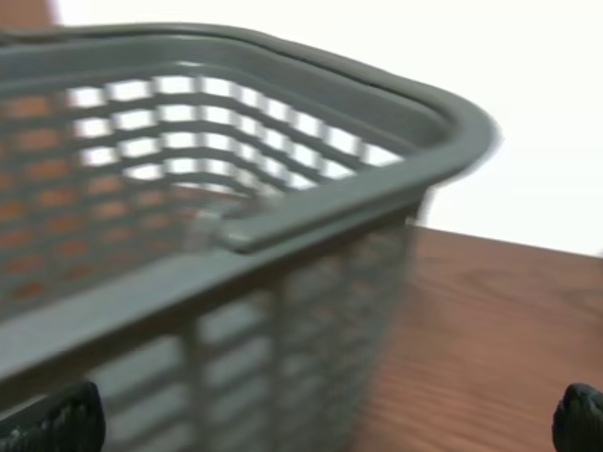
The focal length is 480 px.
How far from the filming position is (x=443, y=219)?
25.73 inches

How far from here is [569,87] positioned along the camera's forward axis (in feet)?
1.736

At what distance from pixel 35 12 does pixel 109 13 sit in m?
0.105

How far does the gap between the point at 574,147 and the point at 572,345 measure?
239 millimetres

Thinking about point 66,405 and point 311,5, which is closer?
point 66,405

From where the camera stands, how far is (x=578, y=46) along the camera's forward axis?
50.8 cm

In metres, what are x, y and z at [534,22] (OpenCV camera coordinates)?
(0.255, -0.222, 0.510)

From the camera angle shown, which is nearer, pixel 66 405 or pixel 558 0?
pixel 66 405

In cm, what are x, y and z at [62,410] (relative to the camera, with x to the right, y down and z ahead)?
(-4.3, 3.3, 8.6)

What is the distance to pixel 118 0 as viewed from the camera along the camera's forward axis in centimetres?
63.0

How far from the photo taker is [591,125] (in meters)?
0.542

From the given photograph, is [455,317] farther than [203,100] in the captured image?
Yes

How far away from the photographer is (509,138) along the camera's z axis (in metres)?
0.575

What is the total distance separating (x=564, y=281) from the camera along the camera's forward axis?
57.2 centimetres

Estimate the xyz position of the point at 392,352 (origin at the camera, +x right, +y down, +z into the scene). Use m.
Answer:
(0.091, 0.127, 0.468)

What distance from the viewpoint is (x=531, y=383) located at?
1.437 feet

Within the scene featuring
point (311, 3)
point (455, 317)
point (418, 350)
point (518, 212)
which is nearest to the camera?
point (418, 350)

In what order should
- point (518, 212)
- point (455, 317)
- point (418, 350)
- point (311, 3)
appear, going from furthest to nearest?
point (518, 212), point (311, 3), point (455, 317), point (418, 350)

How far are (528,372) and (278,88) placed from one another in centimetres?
35.6

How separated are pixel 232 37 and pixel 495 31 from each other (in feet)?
1.067

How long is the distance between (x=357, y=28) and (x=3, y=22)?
469 mm

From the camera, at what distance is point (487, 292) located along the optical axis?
55.2 centimetres
